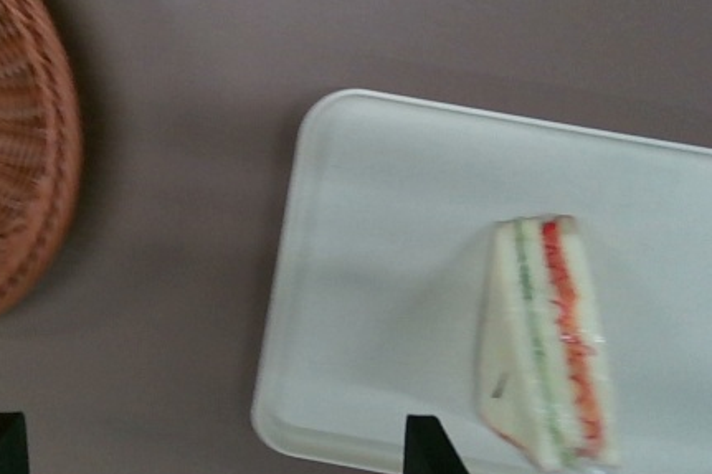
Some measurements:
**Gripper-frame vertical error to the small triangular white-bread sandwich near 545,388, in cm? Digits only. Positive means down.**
6.6

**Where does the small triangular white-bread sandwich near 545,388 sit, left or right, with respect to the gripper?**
right

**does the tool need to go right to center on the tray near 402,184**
Yep

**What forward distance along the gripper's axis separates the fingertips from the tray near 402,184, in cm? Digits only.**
24.7

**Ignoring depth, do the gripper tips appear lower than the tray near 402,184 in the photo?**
Yep

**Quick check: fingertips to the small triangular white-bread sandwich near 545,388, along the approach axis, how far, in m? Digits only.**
0.162

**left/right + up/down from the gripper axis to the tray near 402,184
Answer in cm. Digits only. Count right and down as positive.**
[9.7, -3.2]

